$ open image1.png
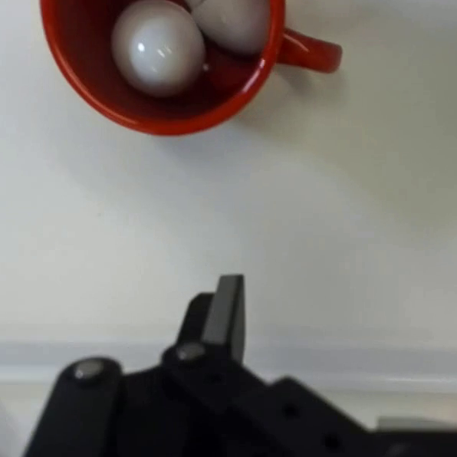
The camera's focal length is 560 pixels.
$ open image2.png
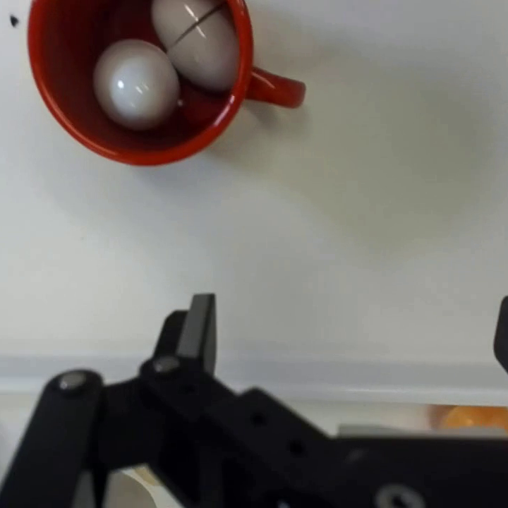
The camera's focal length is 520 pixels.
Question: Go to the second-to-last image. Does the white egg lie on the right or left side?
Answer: left

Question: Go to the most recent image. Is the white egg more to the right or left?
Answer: left

